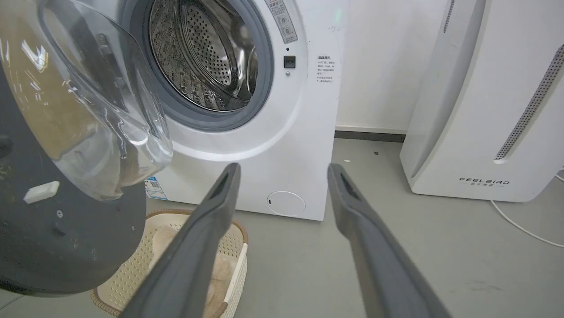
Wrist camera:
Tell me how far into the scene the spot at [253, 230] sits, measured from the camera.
Along the camera's viewing axis, the spot at [253, 230] is 69.4 cm out.
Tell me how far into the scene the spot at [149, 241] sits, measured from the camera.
Along the camera's viewing axis, the spot at [149, 241] is 56.2 cm out.
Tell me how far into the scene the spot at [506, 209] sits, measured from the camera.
Along the camera's viewing axis, the spot at [506, 209] is 69.4 cm out.
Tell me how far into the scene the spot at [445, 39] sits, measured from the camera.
Along the camera's viewing axis, the spot at [445, 39] is 57.7 cm out.
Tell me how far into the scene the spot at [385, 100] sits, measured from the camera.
Along the camera's viewing axis, the spot at [385, 100] is 93.0 cm out.
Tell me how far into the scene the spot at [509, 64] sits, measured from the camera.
Along the camera's viewing axis, the spot at [509, 64] is 46.2 cm out.
